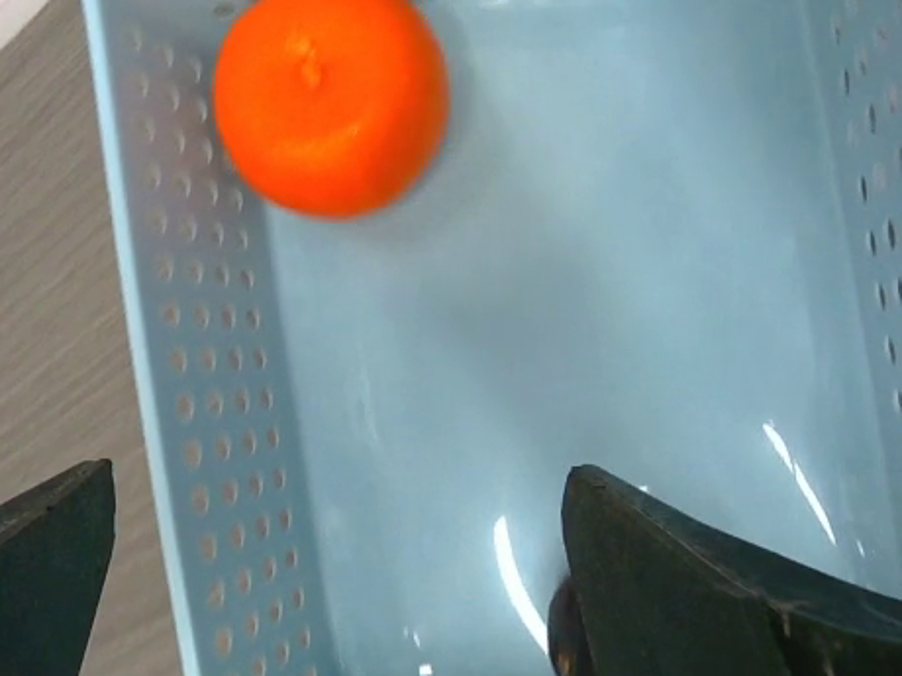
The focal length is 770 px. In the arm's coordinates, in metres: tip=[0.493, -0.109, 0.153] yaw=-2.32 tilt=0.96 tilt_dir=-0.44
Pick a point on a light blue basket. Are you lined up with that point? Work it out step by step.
Light blue basket: pixel (681, 261)
Spot straight below the gripper: (487, 447)
Gap right in the picture ≈ 0.063 m
Gap up in the picture ≈ 0.060 m
Picture right, in the arm's axes = (cos(yaw), sin(yaw)) = (cos(-2.32), sin(-2.32)) = (-0.681, -0.732)
Picture up, in the arm's axes = (-sin(yaw), cos(yaw)) = (0.732, -0.681)
Move = gap right × picture right + gap up × picture up = 0.063 × (-0.681, -0.732) + 0.060 × (0.732, -0.681) = (0.001, -0.087) m
New position = tip + move = (0.493, -0.109) + (0.001, -0.087) = (0.494, -0.196) m
Length of the move = √(0.001² + (-0.087)²) = 0.087 m
Lined up (within 0.02 m)? 0.087 ≥ 0.02, so no
